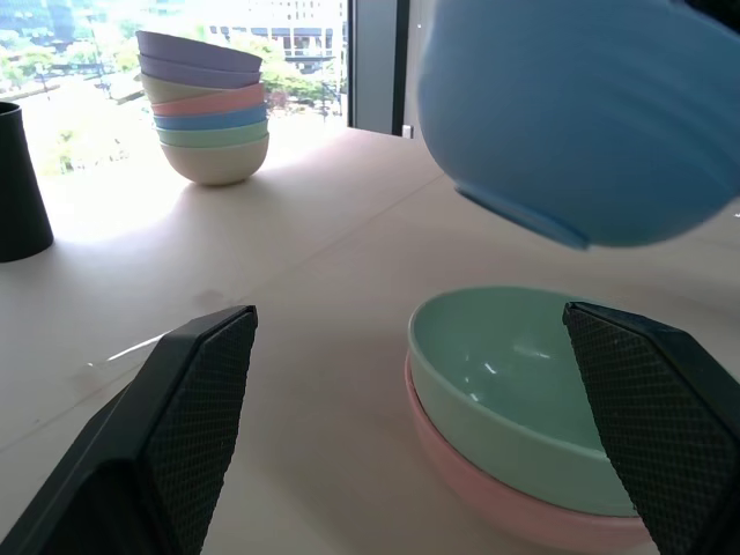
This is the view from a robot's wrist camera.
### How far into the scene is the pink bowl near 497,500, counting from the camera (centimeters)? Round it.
That's 17cm.

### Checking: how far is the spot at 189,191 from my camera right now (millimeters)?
Looks like 540mm.

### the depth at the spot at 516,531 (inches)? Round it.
7in, roughly.

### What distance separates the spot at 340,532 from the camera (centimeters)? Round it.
Close to 19cm.

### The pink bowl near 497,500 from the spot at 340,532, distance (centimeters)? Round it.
About 7cm apart.

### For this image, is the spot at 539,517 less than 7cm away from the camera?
nope

